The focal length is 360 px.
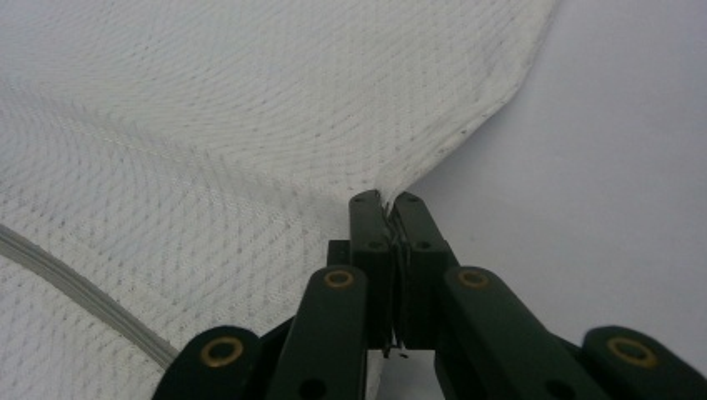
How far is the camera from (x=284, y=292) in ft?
0.377

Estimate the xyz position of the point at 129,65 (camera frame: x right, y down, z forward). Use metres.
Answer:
(-0.121, -0.073, 0.195)

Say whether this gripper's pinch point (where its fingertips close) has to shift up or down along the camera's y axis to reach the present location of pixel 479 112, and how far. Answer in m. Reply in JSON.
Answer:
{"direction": "up", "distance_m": 0.039}

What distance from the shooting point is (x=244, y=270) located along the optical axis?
123 mm

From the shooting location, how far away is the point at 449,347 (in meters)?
0.069

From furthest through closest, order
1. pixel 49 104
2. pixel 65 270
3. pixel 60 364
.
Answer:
pixel 49 104 > pixel 65 270 > pixel 60 364

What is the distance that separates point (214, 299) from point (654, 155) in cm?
16.4

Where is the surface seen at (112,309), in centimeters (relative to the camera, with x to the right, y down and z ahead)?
(-8.3, 3.8, 12.4)

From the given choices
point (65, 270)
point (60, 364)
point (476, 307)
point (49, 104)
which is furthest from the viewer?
point (49, 104)

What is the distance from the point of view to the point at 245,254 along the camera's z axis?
127mm

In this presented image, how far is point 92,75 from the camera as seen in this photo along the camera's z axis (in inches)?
7.67

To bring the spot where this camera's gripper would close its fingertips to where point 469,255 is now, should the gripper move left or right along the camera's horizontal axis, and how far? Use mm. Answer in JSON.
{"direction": "right", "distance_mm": 33}

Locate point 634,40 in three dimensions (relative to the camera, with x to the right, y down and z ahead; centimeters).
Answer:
(11.6, -6.6, 14.8)

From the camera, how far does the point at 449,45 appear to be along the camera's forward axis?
163 millimetres

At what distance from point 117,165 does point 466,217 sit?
0.158m

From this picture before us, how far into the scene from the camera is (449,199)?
0.138 m

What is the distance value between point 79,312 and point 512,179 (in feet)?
0.541

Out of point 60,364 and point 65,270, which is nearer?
point 60,364

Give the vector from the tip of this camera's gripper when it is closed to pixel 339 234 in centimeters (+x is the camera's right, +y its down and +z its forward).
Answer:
(-1.3, 0.5, 0.8)

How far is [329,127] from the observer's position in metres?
0.157

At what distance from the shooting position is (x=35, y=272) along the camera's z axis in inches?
5.74

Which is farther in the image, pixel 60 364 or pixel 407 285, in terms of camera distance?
pixel 60 364

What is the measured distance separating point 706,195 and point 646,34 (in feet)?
0.234

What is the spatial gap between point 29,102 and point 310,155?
16.6 cm

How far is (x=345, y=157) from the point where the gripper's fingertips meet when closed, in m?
0.039

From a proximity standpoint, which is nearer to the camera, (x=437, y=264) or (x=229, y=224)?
(x=437, y=264)

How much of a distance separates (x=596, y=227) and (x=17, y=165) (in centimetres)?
26.0
